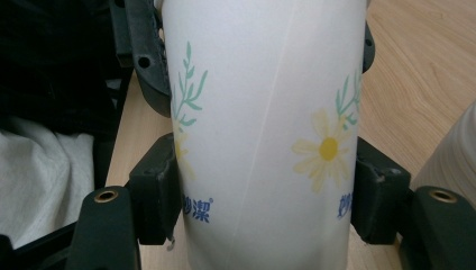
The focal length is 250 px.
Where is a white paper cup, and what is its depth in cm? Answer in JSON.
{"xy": [265, 55], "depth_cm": 5.6}
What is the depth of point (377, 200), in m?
0.067
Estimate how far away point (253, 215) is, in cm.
6.3
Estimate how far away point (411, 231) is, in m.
0.060
